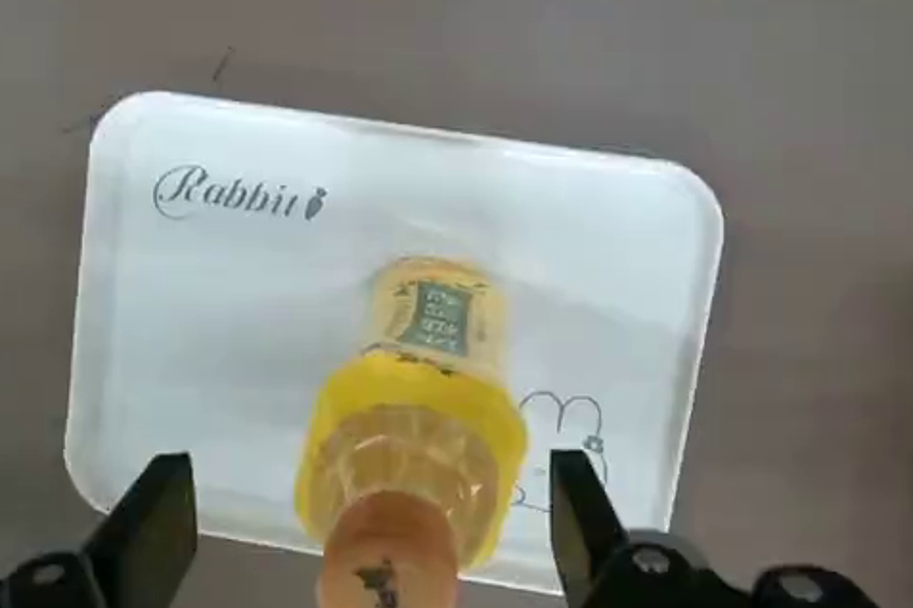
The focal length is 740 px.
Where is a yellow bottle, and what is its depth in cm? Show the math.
Position in the image: (418, 433)
Edge pixels: (311, 427), (511, 488)
Apparent span = √((511 − 311)² + (488 − 427)²) = 209 px
True span ≈ 5.6 cm
Distance = focal length × true span ÷ apparent span = 740 × 5.6 ÷ 209 = 19.8 cm
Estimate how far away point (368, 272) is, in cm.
36.8
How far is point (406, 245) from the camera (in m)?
0.365
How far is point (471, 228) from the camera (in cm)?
36.1
